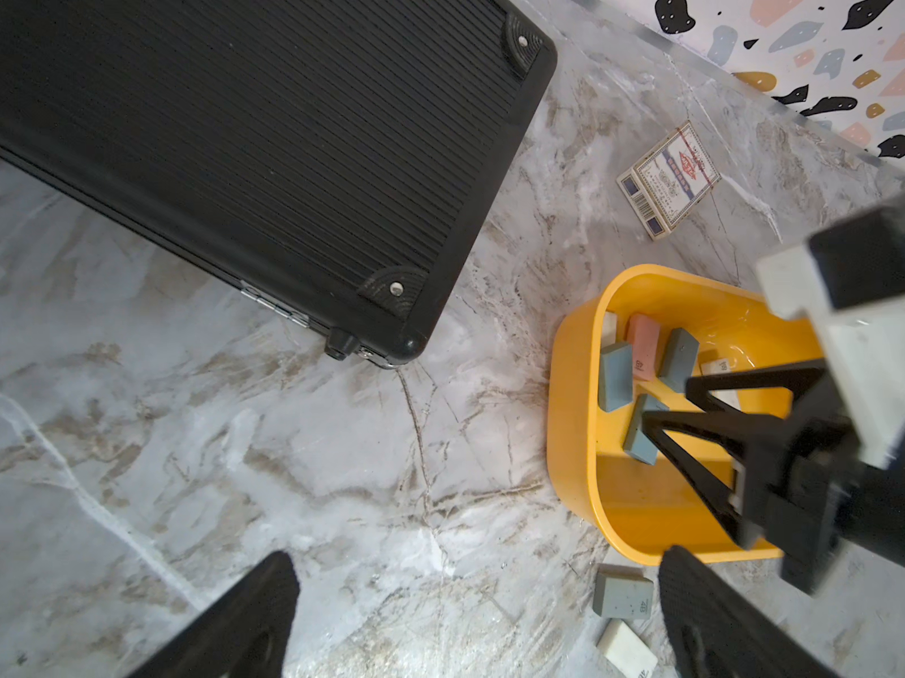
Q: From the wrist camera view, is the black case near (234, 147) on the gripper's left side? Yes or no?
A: yes
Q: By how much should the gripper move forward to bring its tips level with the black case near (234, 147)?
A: Around 11.8 centimeters forward.
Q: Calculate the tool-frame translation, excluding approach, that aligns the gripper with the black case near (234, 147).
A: You'd move 10.2 centimeters left and 8.7 centimeters up.
